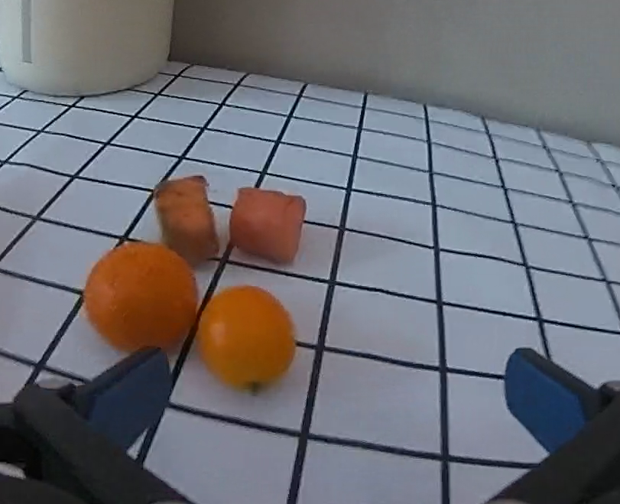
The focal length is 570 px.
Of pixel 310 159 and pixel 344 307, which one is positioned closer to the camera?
pixel 344 307

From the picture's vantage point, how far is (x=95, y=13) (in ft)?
1.08

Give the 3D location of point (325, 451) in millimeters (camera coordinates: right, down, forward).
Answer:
(4, 65, 178)

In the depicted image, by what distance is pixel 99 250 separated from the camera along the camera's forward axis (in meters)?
0.24

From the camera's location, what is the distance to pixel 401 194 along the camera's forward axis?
1.038 feet

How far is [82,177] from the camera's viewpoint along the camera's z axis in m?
0.29

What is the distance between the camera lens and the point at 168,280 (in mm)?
189

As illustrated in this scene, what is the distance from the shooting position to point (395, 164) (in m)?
0.34

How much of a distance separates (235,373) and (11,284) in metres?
0.11

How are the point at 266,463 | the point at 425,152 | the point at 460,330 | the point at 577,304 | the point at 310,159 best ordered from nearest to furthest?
the point at 266,463, the point at 460,330, the point at 577,304, the point at 310,159, the point at 425,152

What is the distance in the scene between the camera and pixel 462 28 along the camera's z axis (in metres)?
0.41

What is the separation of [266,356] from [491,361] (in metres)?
0.10

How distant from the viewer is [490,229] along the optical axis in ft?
0.99

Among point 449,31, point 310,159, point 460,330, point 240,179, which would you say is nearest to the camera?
point 460,330

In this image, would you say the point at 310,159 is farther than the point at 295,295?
Yes

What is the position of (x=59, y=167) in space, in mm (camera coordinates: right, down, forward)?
(-139, -45, 292)

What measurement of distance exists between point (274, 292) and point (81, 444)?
0.17 m

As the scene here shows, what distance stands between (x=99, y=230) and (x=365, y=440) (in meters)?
0.15

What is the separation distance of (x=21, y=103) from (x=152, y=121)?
0.331 feet

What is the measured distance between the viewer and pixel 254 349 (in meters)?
0.18

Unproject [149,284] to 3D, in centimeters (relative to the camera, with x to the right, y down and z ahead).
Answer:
(-5.4, 1.1, 18.6)

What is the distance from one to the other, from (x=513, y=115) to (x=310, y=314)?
1.003ft
